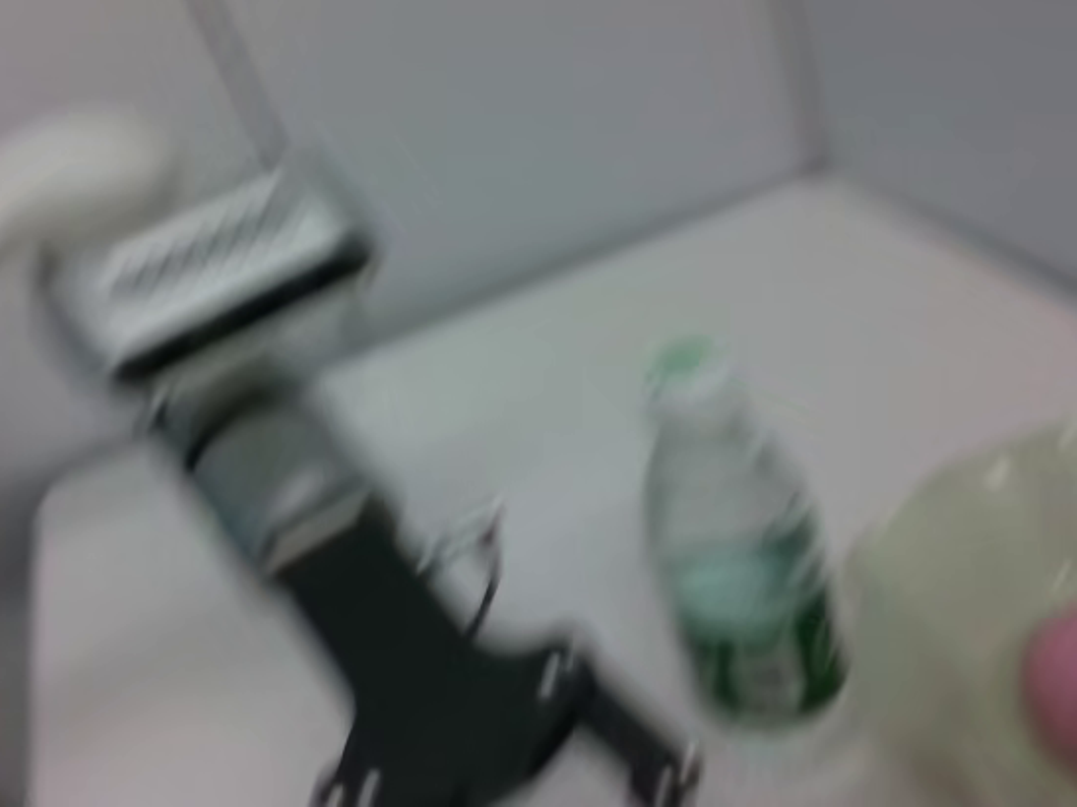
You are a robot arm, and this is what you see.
Operator: What gripper opening do I need for the bottle?
[A] 17.2 cm
[B] 5.7 cm
[C] 29.7 cm
[D] 9.9 cm
Robot: B
Operator: How far away does the green fruit plate sit from the point where this was shot?
[A] 6.5 cm
[B] 12.5 cm
[C] 46.9 cm
[D] 24.2 cm
Robot: C
